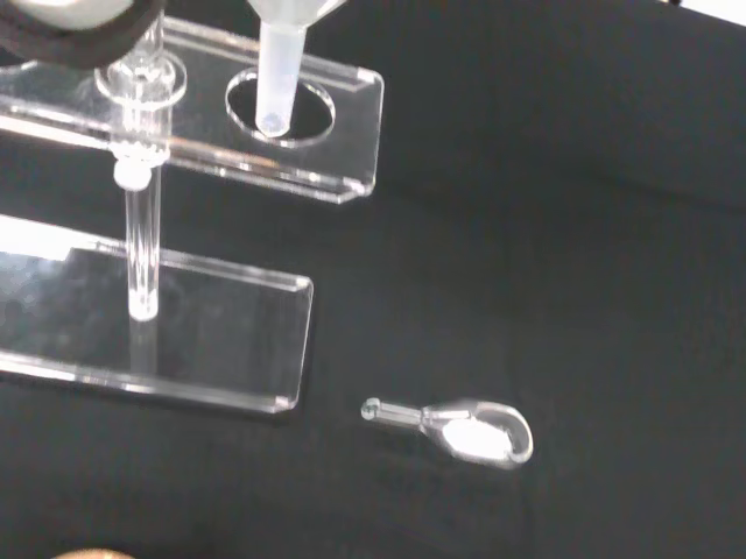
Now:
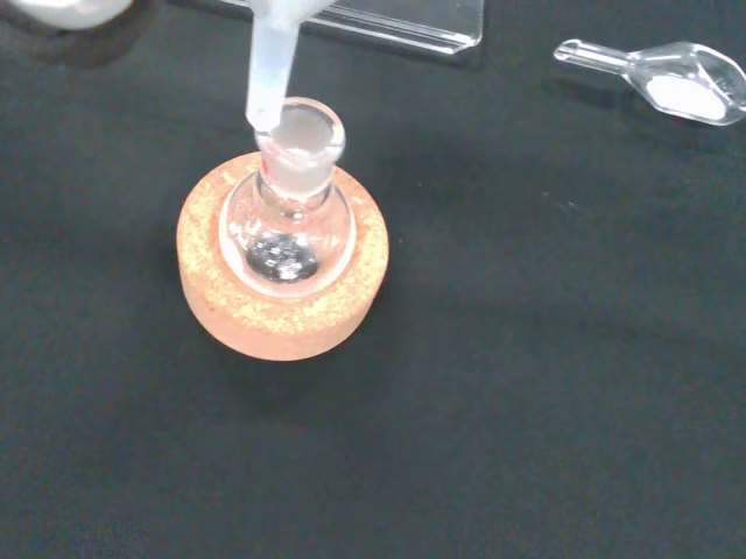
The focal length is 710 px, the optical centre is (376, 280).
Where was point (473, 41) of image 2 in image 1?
[291, 403]
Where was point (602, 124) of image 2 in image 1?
[401, 473]
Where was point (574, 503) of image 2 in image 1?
out of view
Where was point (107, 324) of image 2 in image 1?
out of view
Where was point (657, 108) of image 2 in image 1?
[451, 455]
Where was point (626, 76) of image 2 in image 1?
[422, 429]
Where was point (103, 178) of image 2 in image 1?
out of view
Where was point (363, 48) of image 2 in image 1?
[191, 415]
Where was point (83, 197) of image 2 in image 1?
out of view
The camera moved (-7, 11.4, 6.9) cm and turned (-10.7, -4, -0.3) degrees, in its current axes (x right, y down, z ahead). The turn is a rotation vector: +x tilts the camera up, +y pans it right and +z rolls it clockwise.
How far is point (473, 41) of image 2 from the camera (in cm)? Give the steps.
Same point in image 1: (291, 403)
Lens distortion: small
With the camera's turn undone = (291, 403) rotated by (10.7, 4, 0.3) degrees = (342, 269)
Parallax in y = 269 - 41 = 228 px
Pixels from centre = 269 - 280 = -11 px
Depth = (focal length × move down - pixels from centre × move ahead) / parallax = (710 × 11.4 - (-11) × 6.9) / 228 = (8094 - (-75.9)) / 228 = 8169.9 / 228 = 35.8 cm
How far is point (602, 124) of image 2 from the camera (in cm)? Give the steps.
Same point in image 1: (401, 473)
Lens distortion: small
With the camera's turn undone = (401, 473) rotated by (10.7, 4, 0.3) degrees = (449, 337)
Parallax in y = 337 - 124 = 213 px
Pixels from centre = 337 - 280 = 57 px
Depth = (focal length × move down - pixels from centre × move ahead) / parallax = (710 × 11.4 - 57 × 6.9) / 213 = (8094 - 393.3) / 213 = 7700.7 / 213 = 36.2 cm
